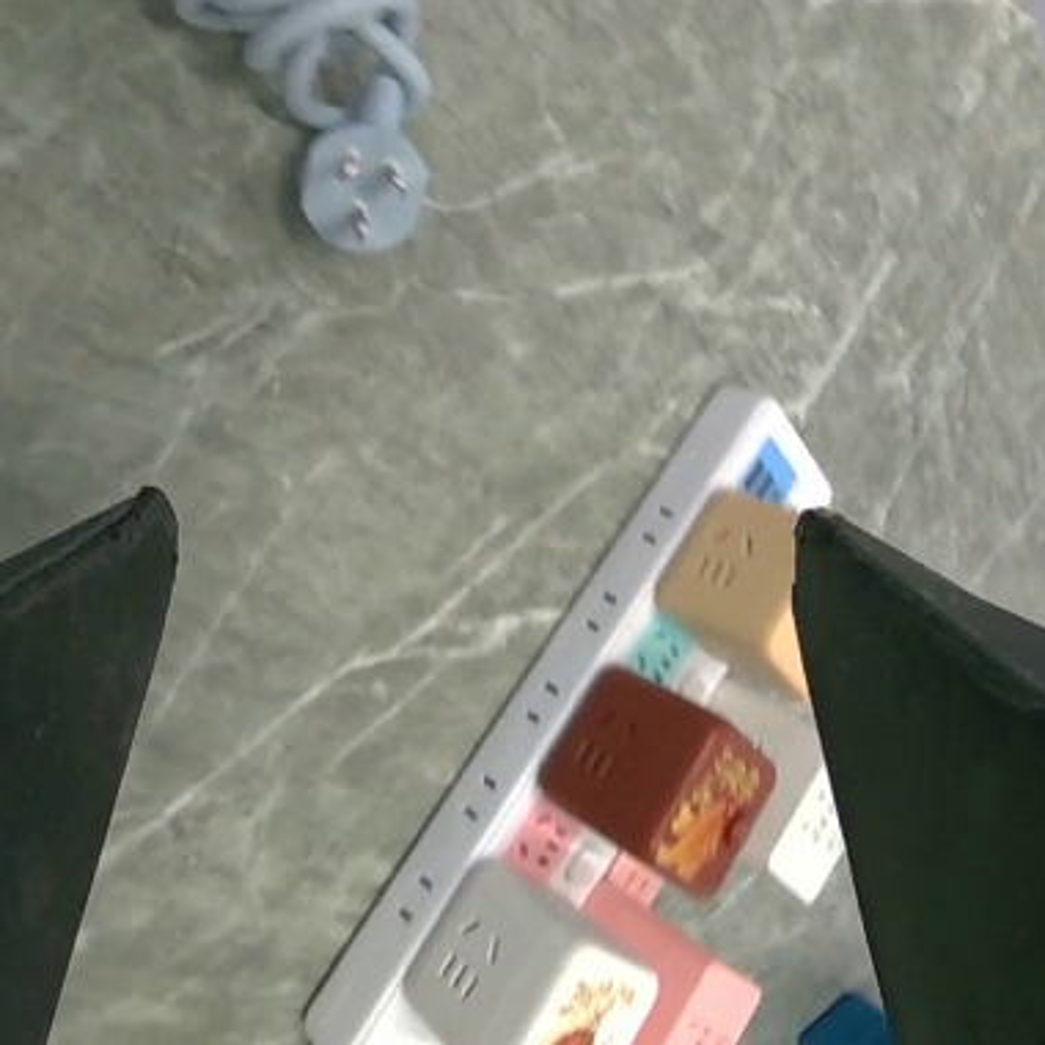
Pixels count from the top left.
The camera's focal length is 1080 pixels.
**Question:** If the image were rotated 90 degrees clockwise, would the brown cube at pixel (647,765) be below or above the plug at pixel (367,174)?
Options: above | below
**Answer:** below

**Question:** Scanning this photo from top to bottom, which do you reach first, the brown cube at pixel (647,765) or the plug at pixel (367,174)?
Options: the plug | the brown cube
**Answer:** the plug

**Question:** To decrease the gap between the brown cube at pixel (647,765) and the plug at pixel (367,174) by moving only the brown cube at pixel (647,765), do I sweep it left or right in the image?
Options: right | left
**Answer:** left

